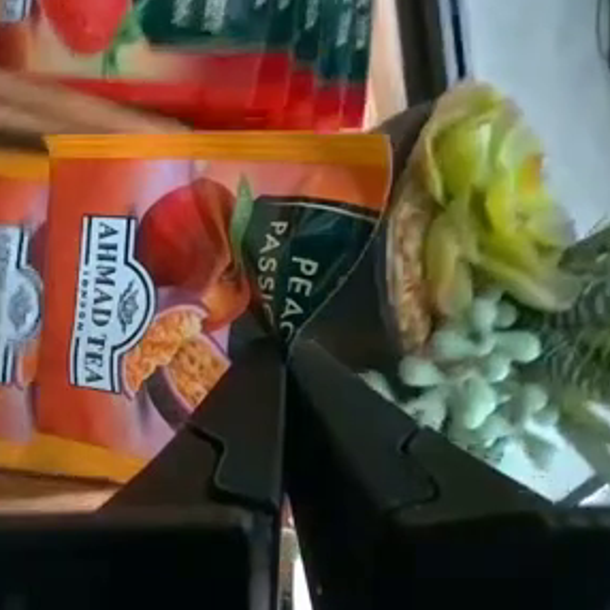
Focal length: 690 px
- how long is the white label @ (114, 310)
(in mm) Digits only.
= 33
